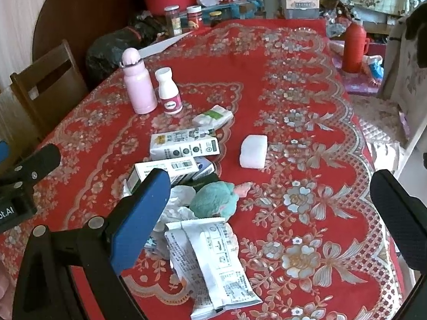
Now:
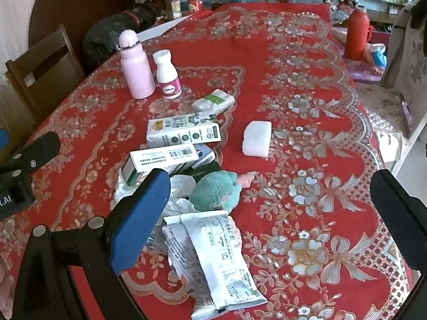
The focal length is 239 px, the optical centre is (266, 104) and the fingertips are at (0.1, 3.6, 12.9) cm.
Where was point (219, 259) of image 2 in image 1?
[217, 262]
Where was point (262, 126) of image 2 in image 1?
[259, 139]
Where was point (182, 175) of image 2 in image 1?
[183, 186]
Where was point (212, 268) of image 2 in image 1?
[210, 269]
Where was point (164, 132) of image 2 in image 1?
[166, 145]
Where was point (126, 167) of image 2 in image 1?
[131, 178]
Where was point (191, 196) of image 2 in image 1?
[191, 204]
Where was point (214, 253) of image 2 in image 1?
[212, 256]
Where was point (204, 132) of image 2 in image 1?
[203, 146]
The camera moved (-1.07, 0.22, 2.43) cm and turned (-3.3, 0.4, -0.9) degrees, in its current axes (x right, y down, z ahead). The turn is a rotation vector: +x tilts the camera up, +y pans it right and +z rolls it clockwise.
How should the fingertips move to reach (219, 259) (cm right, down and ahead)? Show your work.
Same point in image 1: (217, 262)
Lens distortion: too large to triangulate
Depth by eye ≈ 20.5 cm
Right of the camera ≈ -4.8 cm
Down from the camera ≈ 16.0 cm
From the fingertips = (right, down, depth) - fingertips = (-4.8, 16.0, 20.5) - (0.1, 3.6, 12.9) = (-4.9, 12.4, 7.6) cm
Between the fingers? no
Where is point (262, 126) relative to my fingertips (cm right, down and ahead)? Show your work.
Same point in image 1: (259, 139)
Lens distortion: small
With the camera's turn undone = (259, 139) rotated by (3.3, -0.4, 0.9) degrees = (257, 125)
Shift in x = 257 - 262 = -5 px, too small to triangulate
Depth by eye ≈ 39.4 cm
Right of the camera = (x - centre x) · depth / focal length = (262 - 266) · 39.4 / 239 = -0.7 cm
Down from the camera = (y - centre y) · depth / focal length = (126 - 104) · 39.4 / 239 = 3.6 cm
From the fingertips = (right, down, depth) - fingertips = (-0.7, 3.6, 39.4) - (0.1, 3.6, 12.9) = (-0.8, 0.0, 26.5) cm
Between the fingers? no
